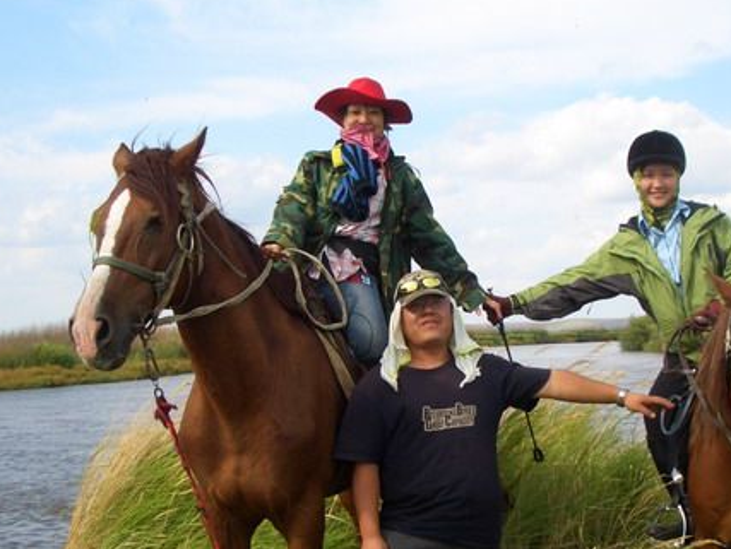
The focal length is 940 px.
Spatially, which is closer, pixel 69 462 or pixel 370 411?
pixel 370 411

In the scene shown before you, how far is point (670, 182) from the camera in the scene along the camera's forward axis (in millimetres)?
4739

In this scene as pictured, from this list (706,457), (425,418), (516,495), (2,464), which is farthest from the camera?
(2,464)

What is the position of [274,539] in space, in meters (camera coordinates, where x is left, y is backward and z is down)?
(0.50, -5.08, 1.45)

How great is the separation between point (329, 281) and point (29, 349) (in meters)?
32.3

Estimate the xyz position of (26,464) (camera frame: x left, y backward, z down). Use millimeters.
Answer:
(5360, -14982, 3013)

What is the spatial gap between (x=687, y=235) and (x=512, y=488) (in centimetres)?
163

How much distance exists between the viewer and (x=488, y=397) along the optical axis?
350 cm

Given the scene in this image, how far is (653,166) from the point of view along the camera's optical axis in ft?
15.5

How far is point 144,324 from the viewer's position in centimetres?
325

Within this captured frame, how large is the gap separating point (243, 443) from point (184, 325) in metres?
0.51

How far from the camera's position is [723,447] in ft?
13.1

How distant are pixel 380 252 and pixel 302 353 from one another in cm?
87

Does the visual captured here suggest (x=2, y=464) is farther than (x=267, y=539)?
Yes

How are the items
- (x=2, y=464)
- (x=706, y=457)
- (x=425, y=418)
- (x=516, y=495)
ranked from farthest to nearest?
(x=2, y=464) > (x=516, y=495) > (x=706, y=457) > (x=425, y=418)

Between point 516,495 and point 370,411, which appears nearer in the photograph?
point 370,411

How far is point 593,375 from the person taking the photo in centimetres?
747

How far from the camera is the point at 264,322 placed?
3797mm

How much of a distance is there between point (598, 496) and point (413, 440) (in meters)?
2.18

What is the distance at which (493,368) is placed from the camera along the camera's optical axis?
3593 mm

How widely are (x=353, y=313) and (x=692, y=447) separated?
5.49 ft

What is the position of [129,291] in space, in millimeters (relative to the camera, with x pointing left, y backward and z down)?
(770, -3113, 58)

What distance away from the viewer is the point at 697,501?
13.5 ft
